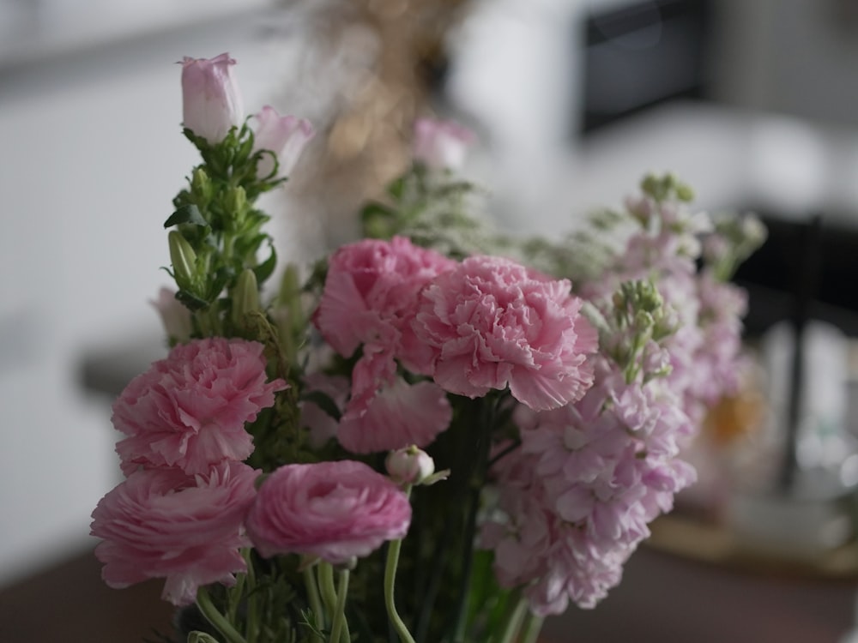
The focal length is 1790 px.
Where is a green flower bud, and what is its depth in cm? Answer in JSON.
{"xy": [182, 260], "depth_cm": 63.9}
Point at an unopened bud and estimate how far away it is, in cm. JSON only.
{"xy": [245, 296], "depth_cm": 66.1}
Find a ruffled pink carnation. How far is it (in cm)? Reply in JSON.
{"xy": [506, 333], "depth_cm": 60.9}
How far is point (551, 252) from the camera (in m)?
0.791
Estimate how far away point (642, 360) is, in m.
0.669
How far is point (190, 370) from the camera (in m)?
0.610
